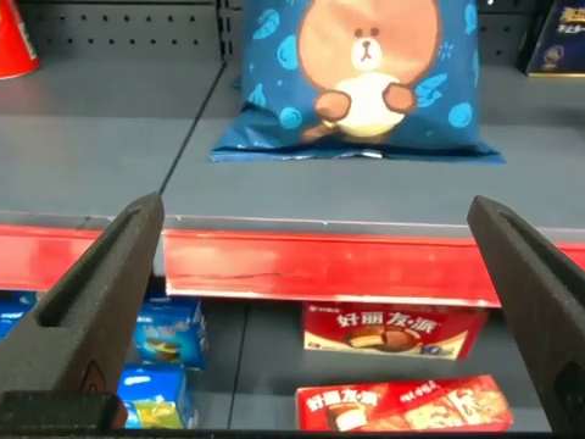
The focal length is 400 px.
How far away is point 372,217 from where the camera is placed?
0.242 metres

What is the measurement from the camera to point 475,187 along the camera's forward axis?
10.55 inches

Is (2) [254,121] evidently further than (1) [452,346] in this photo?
No

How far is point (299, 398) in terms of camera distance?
0.472 metres

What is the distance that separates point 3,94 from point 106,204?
0.229m

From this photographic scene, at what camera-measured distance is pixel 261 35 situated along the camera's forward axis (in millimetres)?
259

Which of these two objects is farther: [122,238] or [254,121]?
[254,121]

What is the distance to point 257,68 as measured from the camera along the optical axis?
263mm

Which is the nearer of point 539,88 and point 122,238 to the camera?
point 122,238

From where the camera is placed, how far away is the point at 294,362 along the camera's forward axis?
0.613 metres

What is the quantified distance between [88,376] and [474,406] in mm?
495

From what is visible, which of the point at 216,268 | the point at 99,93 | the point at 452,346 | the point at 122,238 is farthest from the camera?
the point at 452,346

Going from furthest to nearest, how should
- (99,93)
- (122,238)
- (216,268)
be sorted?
(99,93) > (216,268) > (122,238)

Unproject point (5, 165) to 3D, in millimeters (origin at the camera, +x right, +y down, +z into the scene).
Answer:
(-207, -39, 282)

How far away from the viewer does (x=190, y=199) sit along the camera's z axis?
25.4cm

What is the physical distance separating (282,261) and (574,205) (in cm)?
19.0

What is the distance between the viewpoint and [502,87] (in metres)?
0.401

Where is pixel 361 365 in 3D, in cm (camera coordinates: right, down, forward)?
(10.7, 22.5, 61.1)

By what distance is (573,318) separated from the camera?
77 millimetres

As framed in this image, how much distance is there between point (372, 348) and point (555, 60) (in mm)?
449

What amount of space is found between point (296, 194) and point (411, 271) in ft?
0.283

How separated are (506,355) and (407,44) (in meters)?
0.569

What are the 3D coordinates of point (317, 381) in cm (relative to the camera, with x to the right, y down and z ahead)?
(3.8, 24.3, 59.3)
